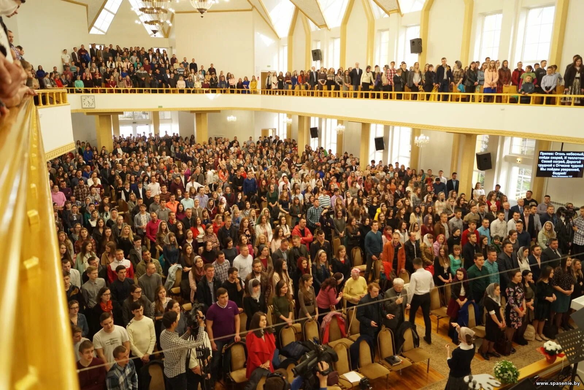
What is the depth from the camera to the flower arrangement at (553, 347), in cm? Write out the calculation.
Edges: (543, 348), (561, 348)
Real size across the view ≈ 25.6 cm
Apparent size = 561 - 543 = 18 px
Focal length ≈ 440 px
Distance = focal length · real size / apparent size = 440 · 25.6 / 18 = 625.8 cm
